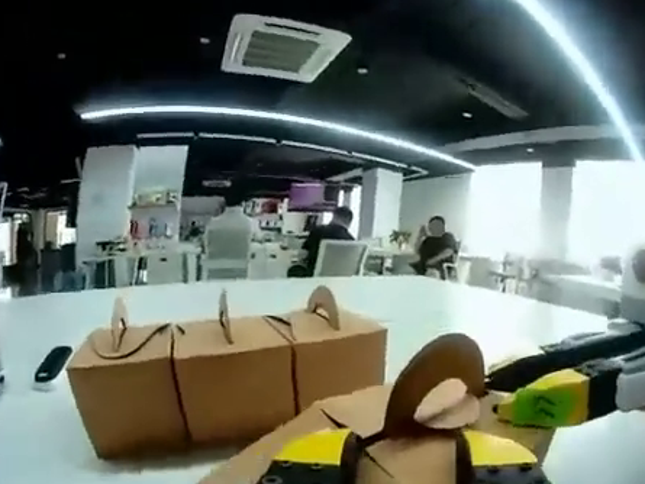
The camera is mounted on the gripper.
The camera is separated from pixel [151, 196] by 349 cm.
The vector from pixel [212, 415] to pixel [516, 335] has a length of 55 cm.
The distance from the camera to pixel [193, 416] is 20 cm.
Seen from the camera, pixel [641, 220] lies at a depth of 239 cm.
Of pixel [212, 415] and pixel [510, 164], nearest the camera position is pixel [212, 415].
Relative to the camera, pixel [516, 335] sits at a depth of 49 cm.
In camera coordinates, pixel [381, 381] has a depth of 28 cm.
